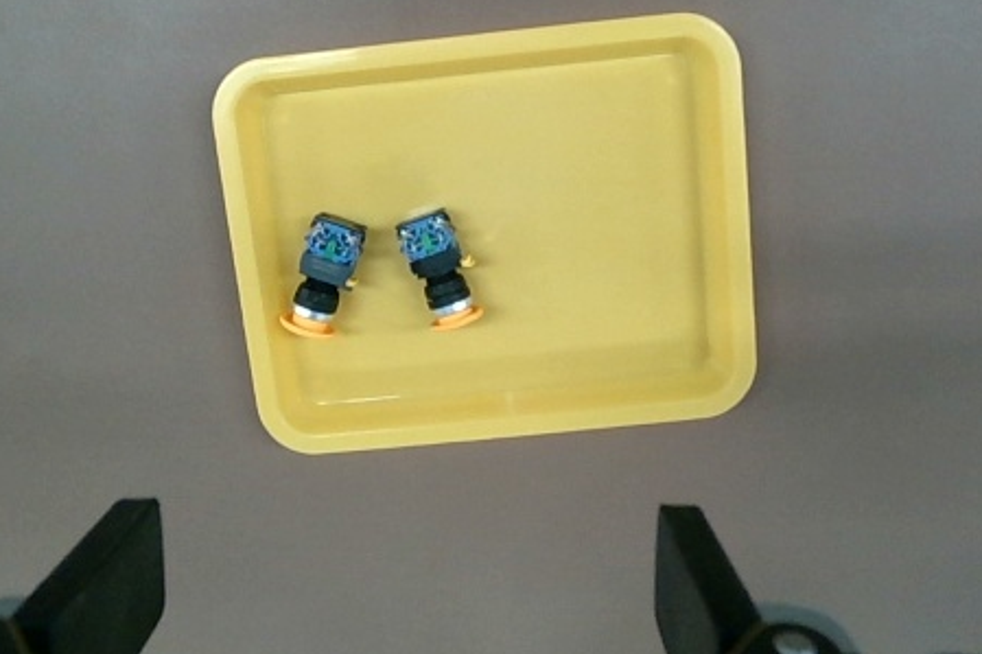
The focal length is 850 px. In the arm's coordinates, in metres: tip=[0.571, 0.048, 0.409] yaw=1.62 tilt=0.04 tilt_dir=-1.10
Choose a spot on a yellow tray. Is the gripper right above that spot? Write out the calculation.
Yellow tray: at (580, 147)
Going straight down, the gripper lands at: (475, 226)
Offset right in the image ~ 0.070 m
Offset up in the image ~ 0.053 m
Image right, in the arm's axes = (cos(yaw), sin(yaw)) = (cos(1.62), sin(1.62)) = (-0.049, 0.999)
Image up, in the arm's axes = (-sin(yaw), cos(yaw)) = (-0.999, -0.049)
Move = offset right * image right + offset up * image up = 0.070 * (-0.049, 0.999) + 0.053 * (-0.999, -0.049) = (-0.056, 0.067) m
Target = tip + move = (0.571, 0.048) + (-0.056, 0.067) = (0.515, 0.115) m
Length of the move = sqrt((-0.056)**2 + 0.067**2) = 0.087 m
Lined up (within 0.02 m)? 0.087 >= 0.02, so no
